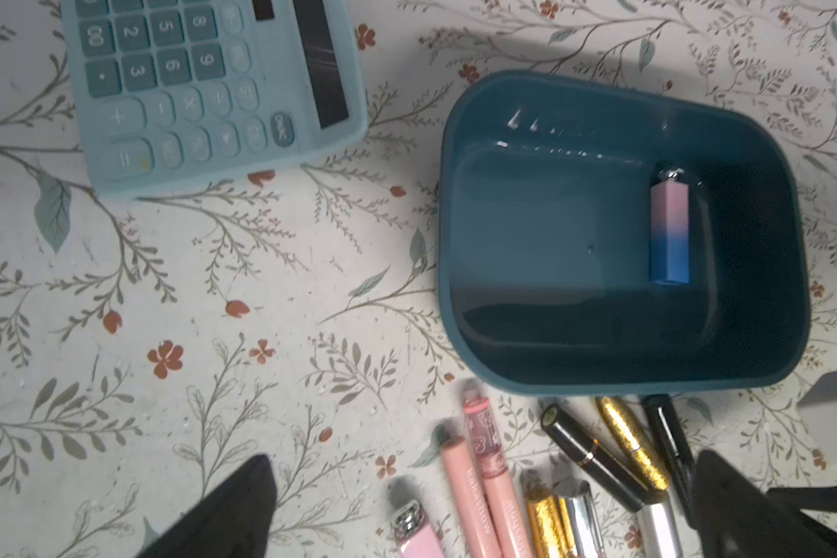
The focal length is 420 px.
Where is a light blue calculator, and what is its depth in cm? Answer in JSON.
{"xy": [211, 49], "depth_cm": 22.9}
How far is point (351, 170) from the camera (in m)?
0.26
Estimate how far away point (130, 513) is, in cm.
20.5
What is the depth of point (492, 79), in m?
0.23
